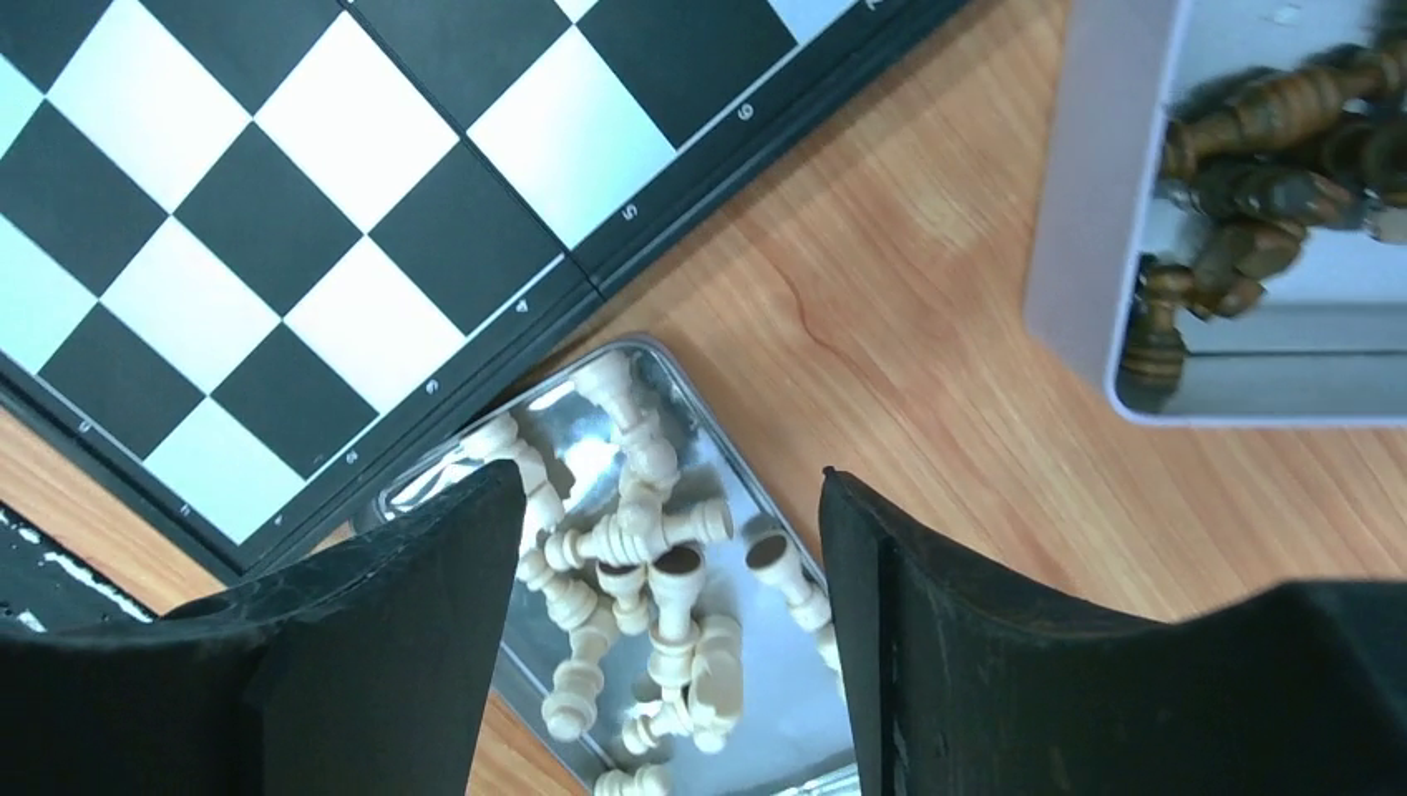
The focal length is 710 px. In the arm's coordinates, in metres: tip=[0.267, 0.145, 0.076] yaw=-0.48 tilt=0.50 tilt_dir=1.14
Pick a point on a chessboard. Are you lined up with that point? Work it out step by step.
Chessboard: at (339, 194)
Where the gripper would land: (683, 382)
Error right in the picture ≈ -0.082 m
Error up in the picture ≈ 0.054 m
Picture right, in the arm's axes = (cos(yaw), sin(yaw)) = (cos(-0.48), sin(-0.48)) = (0.887, -0.462)
Picture up, in the arm's axes = (-sin(yaw), cos(yaw)) = (0.462, 0.887)
Move = error right · picture right + error up · picture up = -0.082 · (0.887, -0.462) + 0.054 · (0.462, 0.887) = (-0.048, 0.086) m
Goal = tip + move = (0.267, 0.145) + (-0.048, 0.086) = (0.219, 0.231) m
Distance to move = √((-0.048)² + 0.086²) = 0.098 m
Lined up (within 0.02 m)? 0.098 ≥ 0.02, so no
